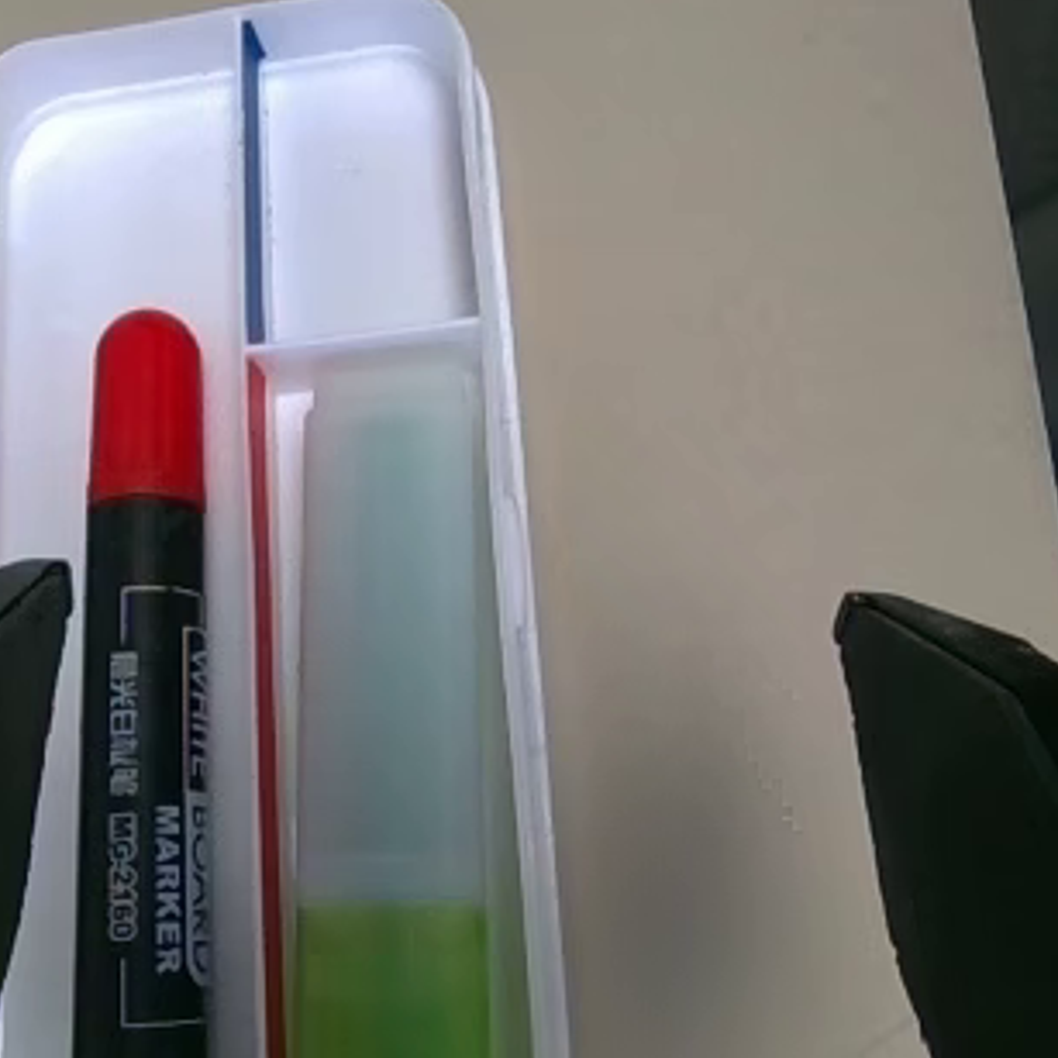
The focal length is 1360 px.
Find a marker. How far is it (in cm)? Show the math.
Position in the image: (143, 739)
Edge pixels: (83, 743), (204, 746)
Size in the image = √((204 − 83)² + (746 − 743)²) = 121 px
Real size ≈ 1.7 cm
Distance = focal length × real size / size in the image = 1360 × 1.7 / 121 = 19.1 cm
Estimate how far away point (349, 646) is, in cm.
19.5
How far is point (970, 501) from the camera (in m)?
0.191
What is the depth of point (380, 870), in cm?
17.8
